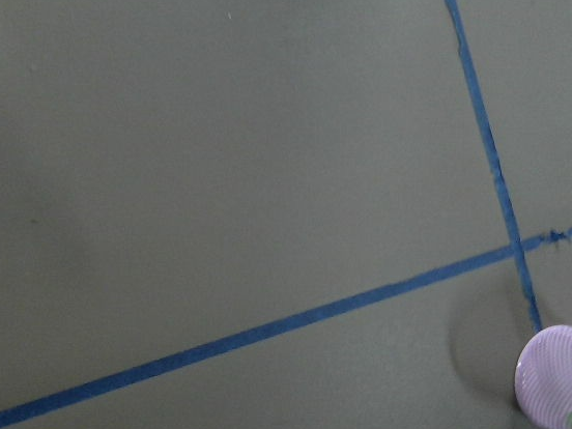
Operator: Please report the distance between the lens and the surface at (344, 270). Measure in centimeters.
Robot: 33.7 centimeters
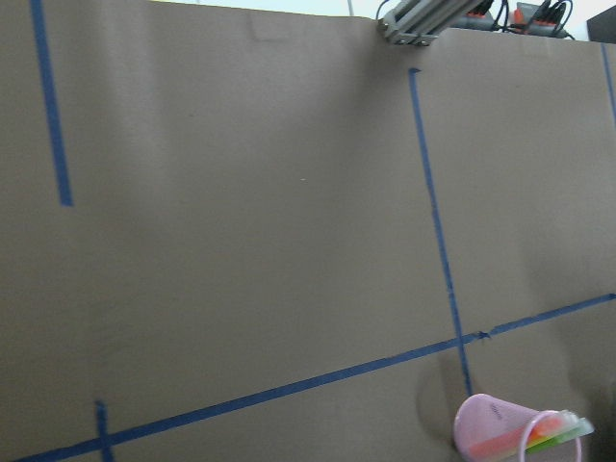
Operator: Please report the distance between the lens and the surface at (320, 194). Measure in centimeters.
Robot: 49.1 centimeters
